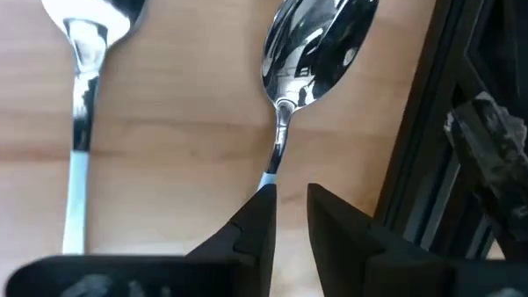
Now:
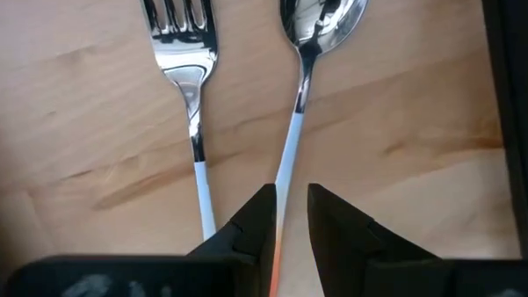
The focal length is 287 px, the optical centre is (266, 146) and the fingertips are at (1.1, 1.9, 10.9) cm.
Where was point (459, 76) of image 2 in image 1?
[367, 152]
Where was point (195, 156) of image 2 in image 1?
[75, 141]
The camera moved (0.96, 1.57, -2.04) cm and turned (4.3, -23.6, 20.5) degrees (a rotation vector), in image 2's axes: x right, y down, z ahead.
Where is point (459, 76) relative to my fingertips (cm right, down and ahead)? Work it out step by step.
In image 1: (367, 152)
Lens distortion: small
Corrected for the turn = (367, 152) rotated by (-4.3, 23.6, -20.5) degrees = (529, 107)
Disparity in x = 529 - 459 = 70 px
Pixels from centre = 529 - 266 = 263 px
Depth = (focal length · move right - pixels from centre · move ahead) / disparity = (287 · 0.96 - 263 · (-2.04)) / 70 = (275.52 - (-536.52)) / 70 = 812.04 / 70 = 11.6 cm
Right of the camera = (x - centre x) · depth / focal length = (459 - 266) · 11.6 / 287 = 7.8 cm
Down from the camera = (y - centre y) · depth / focal length = (76 - 146) · 11.6 / 287 = -2.8 cm
Offset = (right, down, depth) - fingertips = (7.8, -2.8, 11.6) - (1.1, 1.9, 10.9) = (6.7, -4.7, 0.7) cm
Would the fingertips close on that exact spot? no
